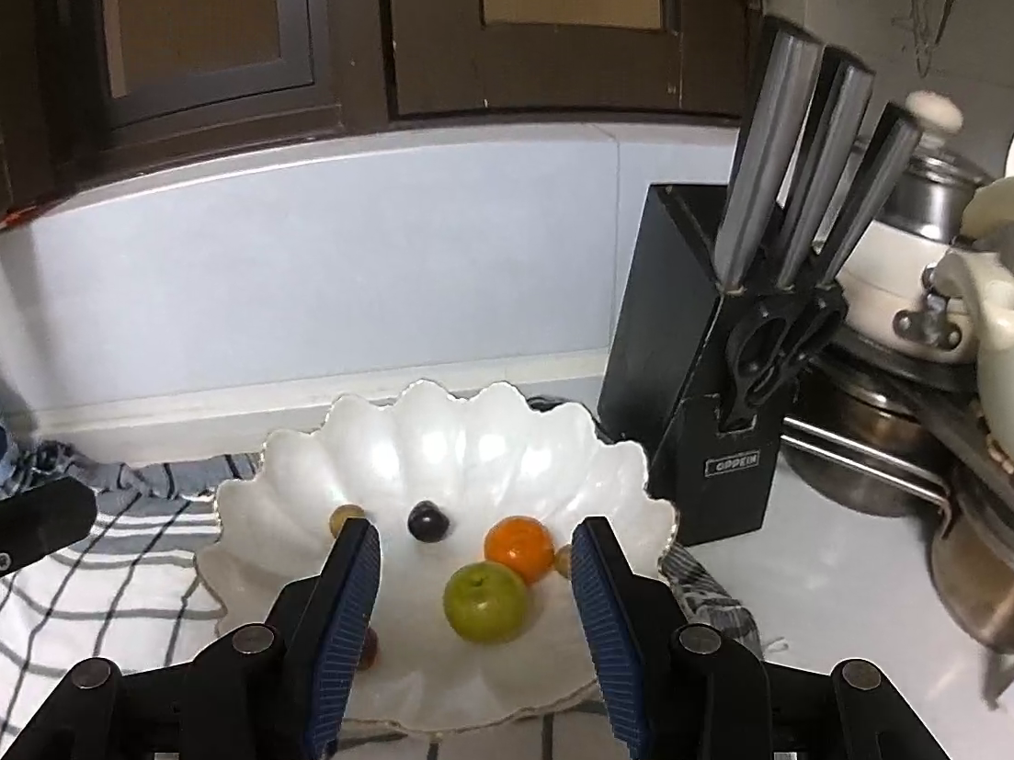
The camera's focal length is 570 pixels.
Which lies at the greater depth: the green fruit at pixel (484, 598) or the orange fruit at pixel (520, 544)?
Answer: the orange fruit
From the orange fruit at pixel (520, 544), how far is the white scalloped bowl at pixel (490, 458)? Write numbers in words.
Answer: ten centimetres
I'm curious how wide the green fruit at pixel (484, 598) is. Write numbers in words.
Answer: five centimetres
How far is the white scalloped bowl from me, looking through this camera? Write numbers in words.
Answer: forty-three centimetres
